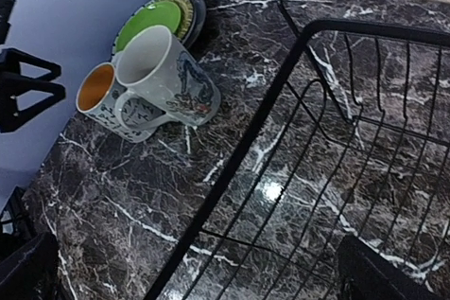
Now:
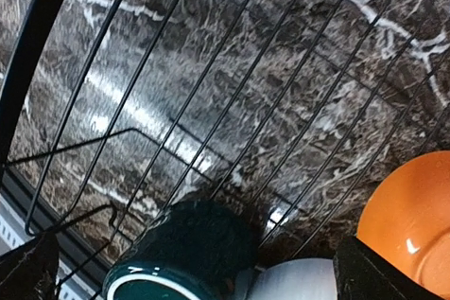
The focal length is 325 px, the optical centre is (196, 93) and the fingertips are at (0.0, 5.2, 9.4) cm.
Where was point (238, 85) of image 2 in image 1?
out of view
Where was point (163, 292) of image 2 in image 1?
out of view
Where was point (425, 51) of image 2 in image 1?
[423, 271]
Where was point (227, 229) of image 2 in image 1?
out of view
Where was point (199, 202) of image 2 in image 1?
out of view
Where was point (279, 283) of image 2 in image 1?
out of view
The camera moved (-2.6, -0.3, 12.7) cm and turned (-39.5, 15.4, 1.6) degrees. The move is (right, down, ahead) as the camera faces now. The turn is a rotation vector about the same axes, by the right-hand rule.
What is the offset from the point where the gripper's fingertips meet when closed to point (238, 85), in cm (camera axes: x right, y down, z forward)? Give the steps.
Same point in image 1: out of view, so can't triangulate
Depth by eye ≈ 24.1 cm
Right of the camera = (x − centre x) × depth / focal length = (238 − 196) × 24.1 / 325 = 3.1 cm
Down from the camera = (y − centre y) × depth / focal length = (85 − 93) × 24.1 / 325 = -0.6 cm
Offset = (right, down, depth) − fingertips = (3.1, -0.6, 24.1) − (0.0, 5.2, 9.4) = (3.1, -5.8, 14.7) cm
Between the fingers? no
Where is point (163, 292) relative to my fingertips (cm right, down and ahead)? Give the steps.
Same point in image 1: out of view, so can't triangulate
Depth by eye ≈ 15.6 cm
Right of the camera ≈ -1.8 cm
Down from the camera ≈ 11.0 cm
Offset = (right, down, depth) − fingertips = (-1.8, 11.0, 15.6) − (0.0, 5.2, 9.4) = (-1.8, 5.8, 6.2) cm
Between the fingers? no
